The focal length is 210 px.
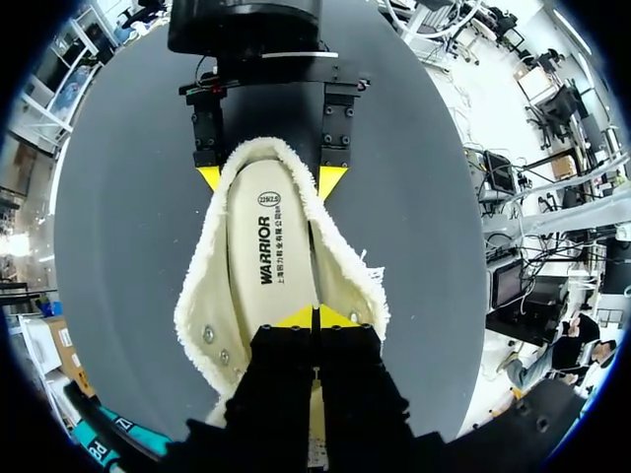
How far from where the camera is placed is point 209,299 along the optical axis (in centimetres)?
9.1

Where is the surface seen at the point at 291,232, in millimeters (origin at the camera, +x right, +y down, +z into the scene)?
(-19, 0, 147)

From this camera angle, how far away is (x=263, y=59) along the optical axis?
9.4 cm

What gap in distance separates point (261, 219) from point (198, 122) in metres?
0.090

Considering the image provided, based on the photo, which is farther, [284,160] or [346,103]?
[284,160]

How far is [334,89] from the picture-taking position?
108 millimetres

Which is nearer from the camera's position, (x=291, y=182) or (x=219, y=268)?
(x=219, y=268)

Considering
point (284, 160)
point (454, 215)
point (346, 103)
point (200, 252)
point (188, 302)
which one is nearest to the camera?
point (188, 302)

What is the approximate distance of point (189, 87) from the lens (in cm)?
10.2

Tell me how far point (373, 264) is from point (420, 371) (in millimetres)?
144

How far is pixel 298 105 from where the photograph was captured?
185mm

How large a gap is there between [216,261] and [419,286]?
0.579ft

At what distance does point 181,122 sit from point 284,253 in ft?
0.624

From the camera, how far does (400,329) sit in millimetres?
176

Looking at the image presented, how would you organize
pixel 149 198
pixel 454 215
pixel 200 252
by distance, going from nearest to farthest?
pixel 200 252 < pixel 149 198 < pixel 454 215

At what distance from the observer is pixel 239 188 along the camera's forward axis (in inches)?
5.72

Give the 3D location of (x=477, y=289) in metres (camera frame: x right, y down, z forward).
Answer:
(0.191, 0.069, 0.188)

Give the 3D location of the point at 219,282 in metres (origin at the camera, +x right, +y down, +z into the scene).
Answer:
(-0.055, 0.028, 0.106)

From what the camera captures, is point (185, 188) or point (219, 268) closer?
point (219, 268)

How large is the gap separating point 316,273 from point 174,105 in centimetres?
25.4

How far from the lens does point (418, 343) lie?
176mm

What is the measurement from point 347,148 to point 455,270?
0.555 feet

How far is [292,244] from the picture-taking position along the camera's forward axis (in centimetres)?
14.6
